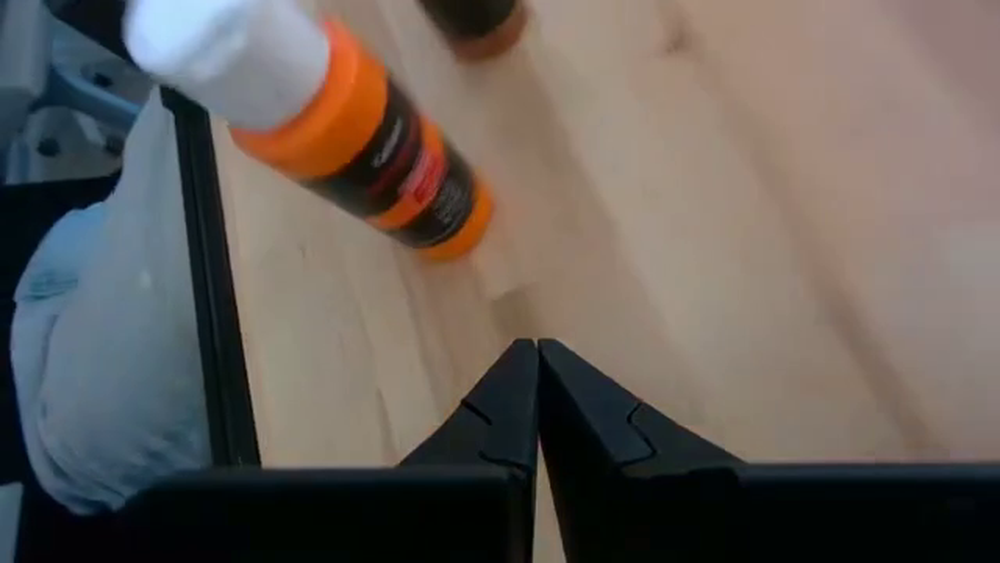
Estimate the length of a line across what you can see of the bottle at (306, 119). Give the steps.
True size ≈ 3.3 cm
Edges: (278, 169), (354, 38)
Size in pixels = √((354 - 278)² + (169 - 38)²) = 151 px
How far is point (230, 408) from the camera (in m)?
0.190
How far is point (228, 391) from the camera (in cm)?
19.2
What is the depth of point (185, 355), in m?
0.380
